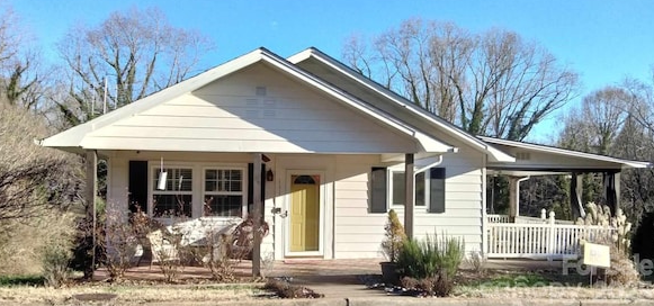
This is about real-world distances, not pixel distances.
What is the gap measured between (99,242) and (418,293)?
4903 millimetres

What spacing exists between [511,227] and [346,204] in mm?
3860

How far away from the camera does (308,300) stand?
289 inches

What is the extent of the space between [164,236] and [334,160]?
4.49m

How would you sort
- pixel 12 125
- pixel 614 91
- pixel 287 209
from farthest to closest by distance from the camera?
pixel 614 91
pixel 12 125
pixel 287 209

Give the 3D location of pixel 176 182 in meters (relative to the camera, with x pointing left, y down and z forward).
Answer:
(3.11, 0.61, 11.21)

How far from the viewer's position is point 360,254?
12.1 m

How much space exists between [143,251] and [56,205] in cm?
384

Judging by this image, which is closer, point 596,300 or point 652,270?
point 596,300

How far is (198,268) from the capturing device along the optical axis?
9.66 metres

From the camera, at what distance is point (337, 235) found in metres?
12.0

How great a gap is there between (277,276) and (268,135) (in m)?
2.42

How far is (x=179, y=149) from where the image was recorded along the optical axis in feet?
28.8

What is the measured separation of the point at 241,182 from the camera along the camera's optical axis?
452 inches

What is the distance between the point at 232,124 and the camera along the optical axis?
9.01m

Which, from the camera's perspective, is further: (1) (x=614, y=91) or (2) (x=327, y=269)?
(1) (x=614, y=91)

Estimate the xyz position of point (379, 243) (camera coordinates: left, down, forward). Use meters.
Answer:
(-1.16, 1.99, 12.04)

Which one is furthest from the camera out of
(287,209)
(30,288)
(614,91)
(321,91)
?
(614,91)

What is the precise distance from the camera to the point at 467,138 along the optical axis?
11735 mm

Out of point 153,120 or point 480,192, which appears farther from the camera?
point 480,192

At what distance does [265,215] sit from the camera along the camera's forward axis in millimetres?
11656

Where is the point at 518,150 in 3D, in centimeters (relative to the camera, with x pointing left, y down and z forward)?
(-470, -7, 1350)

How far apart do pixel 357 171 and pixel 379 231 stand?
1.41 metres
